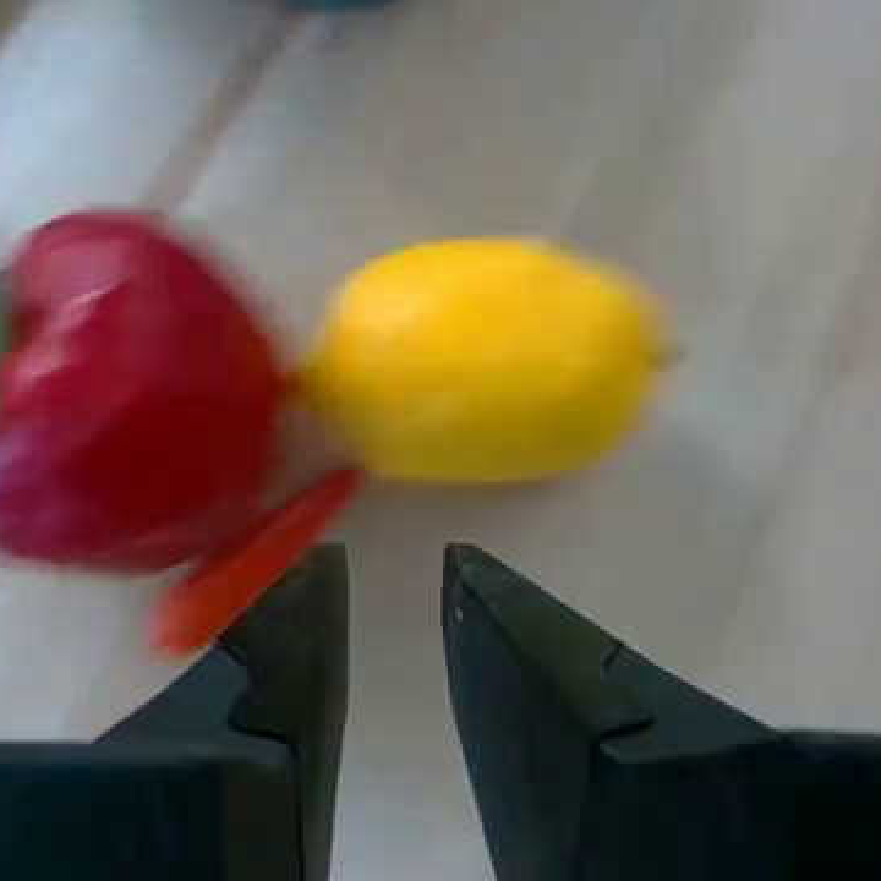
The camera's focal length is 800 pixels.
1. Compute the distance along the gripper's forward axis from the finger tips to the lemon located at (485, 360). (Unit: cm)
around 3.7 centimetres
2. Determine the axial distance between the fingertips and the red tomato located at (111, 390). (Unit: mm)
around 23 millimetres
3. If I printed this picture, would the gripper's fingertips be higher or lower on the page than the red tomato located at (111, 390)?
lower
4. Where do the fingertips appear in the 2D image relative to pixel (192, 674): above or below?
above
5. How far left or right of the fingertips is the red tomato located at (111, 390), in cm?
4.4 centimetres to the left
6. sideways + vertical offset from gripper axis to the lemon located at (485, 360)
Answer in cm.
1.6 centimetres to the right / 2.3 centimetres up
